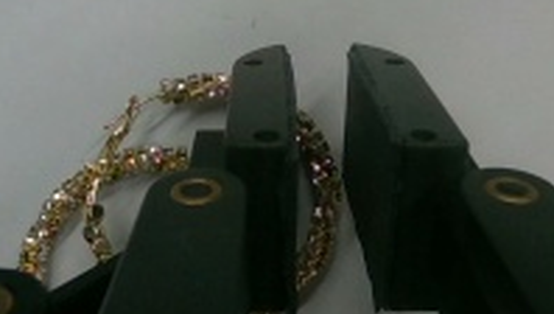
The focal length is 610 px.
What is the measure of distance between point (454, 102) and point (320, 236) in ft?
0.122

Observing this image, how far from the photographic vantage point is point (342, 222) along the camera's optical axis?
0.338 feet

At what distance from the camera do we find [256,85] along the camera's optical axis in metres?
0.092

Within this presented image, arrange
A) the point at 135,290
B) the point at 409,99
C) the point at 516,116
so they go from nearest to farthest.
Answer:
the point at 135,290 → the point at 409,99 → the point at 516,116

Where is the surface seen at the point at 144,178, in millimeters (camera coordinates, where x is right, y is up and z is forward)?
(-25, -4, 113)

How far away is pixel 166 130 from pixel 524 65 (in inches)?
2.75

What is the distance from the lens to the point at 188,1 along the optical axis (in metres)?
0.124

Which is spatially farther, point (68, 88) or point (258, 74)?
point (68, 88)

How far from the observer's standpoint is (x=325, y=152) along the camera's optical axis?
0.337 ft

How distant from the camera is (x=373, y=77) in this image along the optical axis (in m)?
0.092

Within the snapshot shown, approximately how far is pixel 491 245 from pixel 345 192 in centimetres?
3.9

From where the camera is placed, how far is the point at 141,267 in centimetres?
6.2

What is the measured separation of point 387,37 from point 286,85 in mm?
37

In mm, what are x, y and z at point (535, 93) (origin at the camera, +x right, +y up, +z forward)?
(49, 12, 115)

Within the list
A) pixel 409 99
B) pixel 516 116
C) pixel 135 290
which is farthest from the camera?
pixel 516 116

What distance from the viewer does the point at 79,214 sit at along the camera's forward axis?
11.1 cm

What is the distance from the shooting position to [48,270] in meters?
0.108

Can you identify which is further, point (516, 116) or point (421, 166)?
point (516, 116)

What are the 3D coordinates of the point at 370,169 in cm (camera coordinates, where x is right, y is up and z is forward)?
(1.3, -0.2, 8.6)

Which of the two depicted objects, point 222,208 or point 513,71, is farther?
point 513,71

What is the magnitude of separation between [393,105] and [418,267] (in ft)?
0.073

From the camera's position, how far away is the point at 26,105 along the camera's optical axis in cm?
11.9
